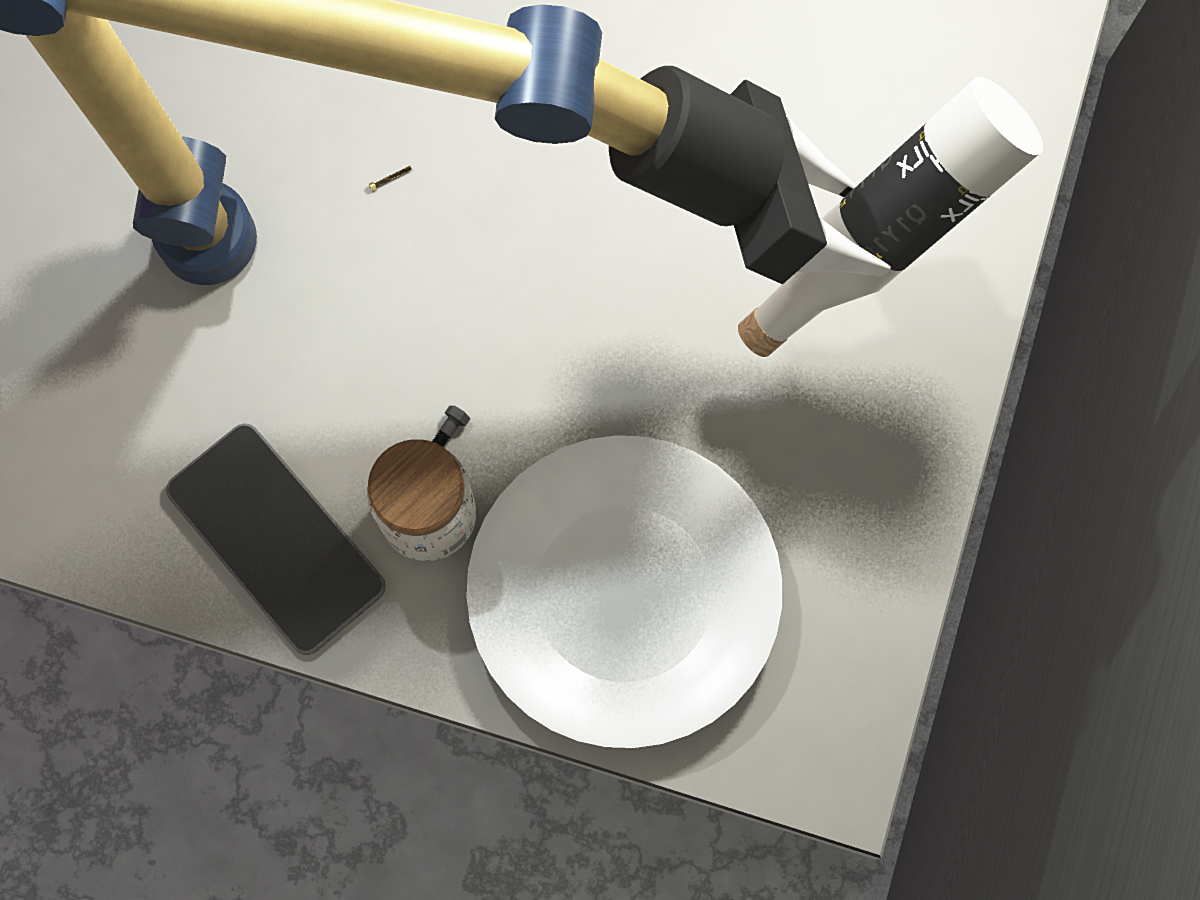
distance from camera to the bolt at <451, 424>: 1.25 metres
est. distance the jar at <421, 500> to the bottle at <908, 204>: 0.36 metres
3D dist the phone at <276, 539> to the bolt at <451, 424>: 0.14 metres
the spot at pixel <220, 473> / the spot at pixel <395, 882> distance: 0.90 metres
